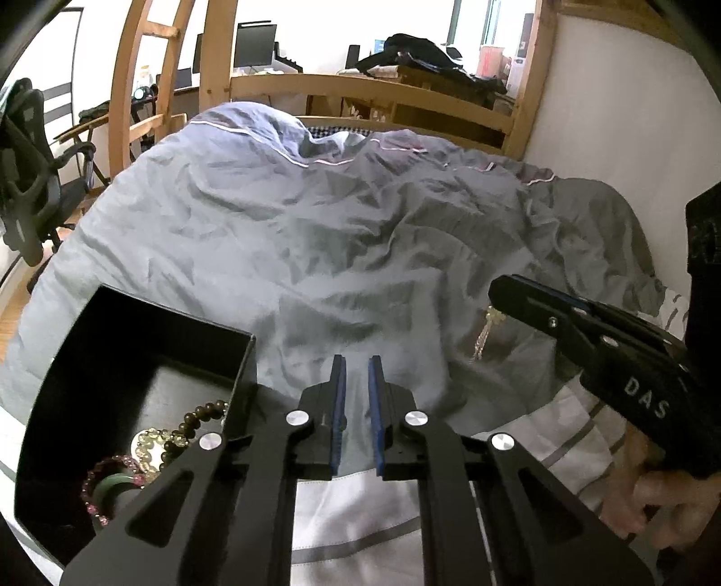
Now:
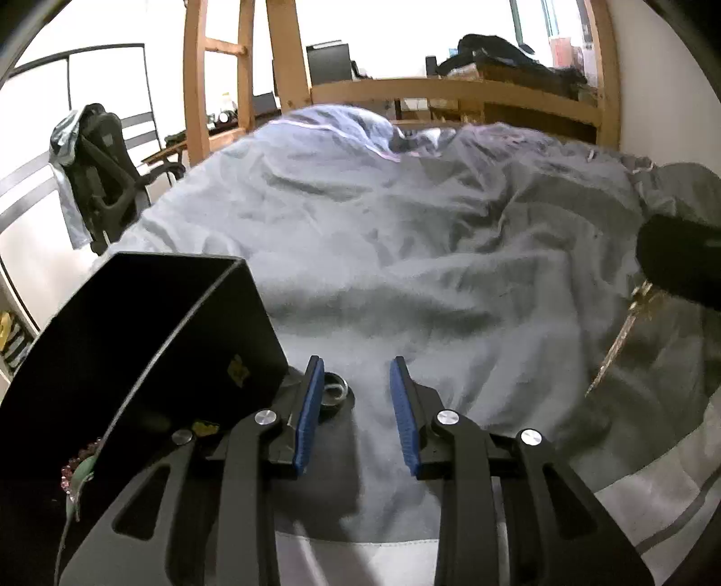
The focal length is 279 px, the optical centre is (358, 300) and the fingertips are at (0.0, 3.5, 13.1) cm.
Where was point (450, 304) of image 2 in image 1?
[348, 320]
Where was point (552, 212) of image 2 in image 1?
[435, 235]
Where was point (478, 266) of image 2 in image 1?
[368, 290]
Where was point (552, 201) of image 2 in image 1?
[437, 225]
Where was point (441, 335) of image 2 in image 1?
[343, 340]
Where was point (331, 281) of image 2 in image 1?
[260, 302]
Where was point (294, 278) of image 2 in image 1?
[230, 297]
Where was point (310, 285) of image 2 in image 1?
[245, 305]
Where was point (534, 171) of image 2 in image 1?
[426, 196]
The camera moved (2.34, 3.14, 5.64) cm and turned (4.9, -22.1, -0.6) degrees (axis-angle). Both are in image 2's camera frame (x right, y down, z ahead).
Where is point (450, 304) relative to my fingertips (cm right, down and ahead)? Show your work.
Same point in image 1: (348, 320)
Lens distortion: small
Corrected for the turn = (348, 320) rotated by (-4.9, 22.1, 0.6) degrees = (460, 347)
Disparity in y = 347 − 304 = 43 px
Pixels from centre = 347 − 300 = 47 px
Depth = (focal length × move down − pixels from centre × move ahead) / disparity = (279 × 3.14 − 47 × 5.64) / 43 = (876.06 − 265.08) / 43 = 610.98 / 43 = 14.2 cm
Right of the camera ≈ 4.9 cm
Down from the camera ≈ 0.2 cm
From the fingertips = (right, down, depth) − fingertips = (4.9, 0.2, 14.2) − (0.0, 3.5, 13.1) = (4.9, -3.3, 1.1) cm
Between the fingers? no
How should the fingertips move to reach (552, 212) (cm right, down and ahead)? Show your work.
Same point in image 1: (435, 235)
Lens distortion: too large to triangulate
Depth by eye ≈ 20.0 cm
Right of the camera ≈ 17.7 cm
Down from the camera ≈ -8.0 cm
From the fingertips = (right, down, depth) − fingertips = (17.7, -8.0, 20.0) − (0.0, 3.5, 13.1) = (17.7, -11.5, 6.9) cm
Between the fingers? no
